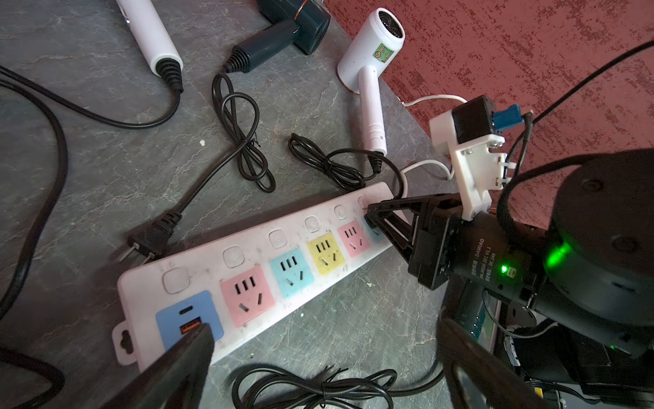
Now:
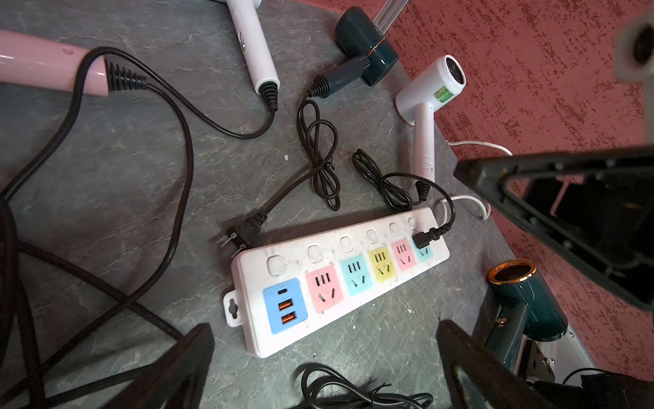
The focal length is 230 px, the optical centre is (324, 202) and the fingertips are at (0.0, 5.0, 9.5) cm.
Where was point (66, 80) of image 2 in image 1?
out of view
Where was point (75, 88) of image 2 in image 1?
out of view
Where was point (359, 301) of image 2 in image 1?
[297, 301]
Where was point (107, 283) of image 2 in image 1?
out of view
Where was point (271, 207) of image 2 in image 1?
[185, 203]
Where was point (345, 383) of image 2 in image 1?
[292, 379]
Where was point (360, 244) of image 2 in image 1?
[296, 235]
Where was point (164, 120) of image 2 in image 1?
[24, 120]
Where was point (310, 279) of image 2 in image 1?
[227, 288]
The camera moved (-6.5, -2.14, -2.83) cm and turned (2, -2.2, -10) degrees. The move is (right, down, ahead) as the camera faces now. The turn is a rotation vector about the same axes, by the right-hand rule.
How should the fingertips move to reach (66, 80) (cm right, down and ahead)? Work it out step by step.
Same point in image 1: out of view, so can't triangulate
Estimated depth: about 17.5 cm
Right of the camera: about -19.7 cm
Down from the camera: about -8.7 cm
From the fingertips = (right, down, depth) - fingertips = (-19.7, -8.7, 17.5) - (0.0, 5.0, 9.5) = (-19.7, -13.7, 8.0) cm
Between the fingers? no
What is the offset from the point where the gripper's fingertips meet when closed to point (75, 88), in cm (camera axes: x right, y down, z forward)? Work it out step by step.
Same point in image 1: out of view, so can't triangulate
Estimated depth: about 17.1 cm
Right of the camera: about -18.6 cm
Down from the camera: about -8.0 cm
From the fingertips = (right, down, depth) - fingertips = (-18.6, -8.0, 17.1) - (0.0, 5.0, 9.5) = (-18.6, -13.0, 7.6) cm
Between the fingers? no
